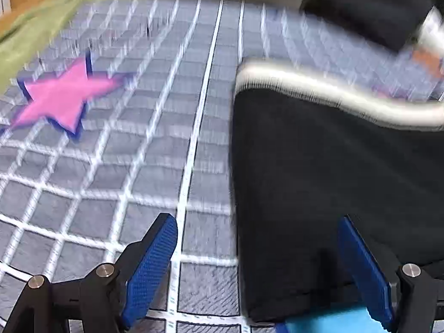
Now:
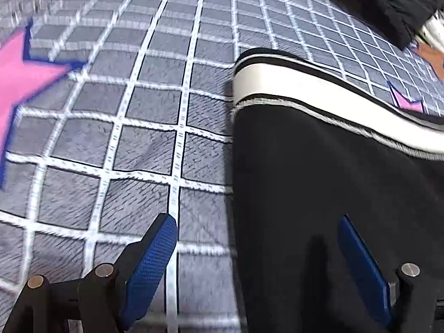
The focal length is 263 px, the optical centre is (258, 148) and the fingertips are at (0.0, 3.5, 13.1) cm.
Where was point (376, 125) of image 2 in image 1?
[350, 104]
